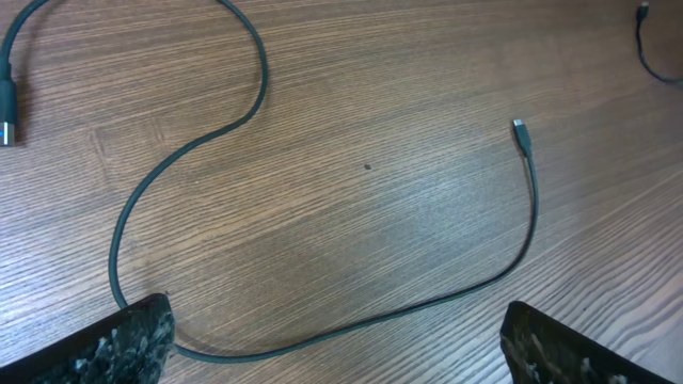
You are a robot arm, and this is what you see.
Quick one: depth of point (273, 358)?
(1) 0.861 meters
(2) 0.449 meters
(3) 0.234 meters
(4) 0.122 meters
3
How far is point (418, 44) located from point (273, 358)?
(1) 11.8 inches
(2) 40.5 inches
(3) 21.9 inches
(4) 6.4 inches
1
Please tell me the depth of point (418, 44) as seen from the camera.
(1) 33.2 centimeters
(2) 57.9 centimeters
1
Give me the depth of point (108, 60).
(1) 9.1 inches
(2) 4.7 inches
1
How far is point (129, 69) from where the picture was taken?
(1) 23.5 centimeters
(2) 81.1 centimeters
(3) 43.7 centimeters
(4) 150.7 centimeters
1
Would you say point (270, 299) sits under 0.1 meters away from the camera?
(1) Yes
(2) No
2
